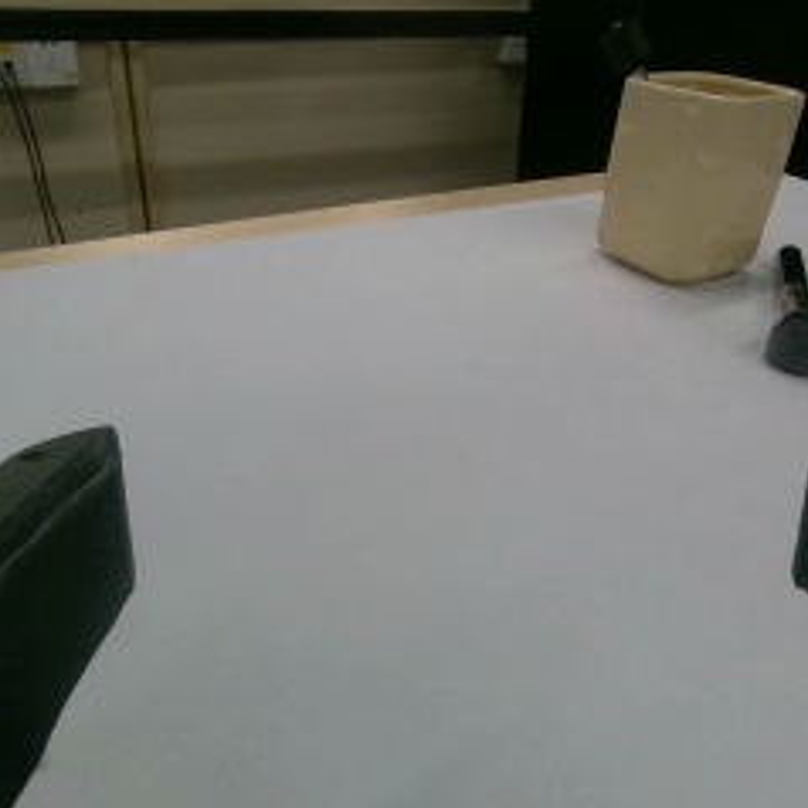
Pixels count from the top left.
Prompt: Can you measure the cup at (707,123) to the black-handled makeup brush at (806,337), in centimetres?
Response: 12.9 cm

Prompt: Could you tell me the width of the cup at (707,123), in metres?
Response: 0.093 m

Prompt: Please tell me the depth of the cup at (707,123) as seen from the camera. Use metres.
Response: 0.390 m

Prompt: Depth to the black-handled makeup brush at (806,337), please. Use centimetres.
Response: 34.8 cm

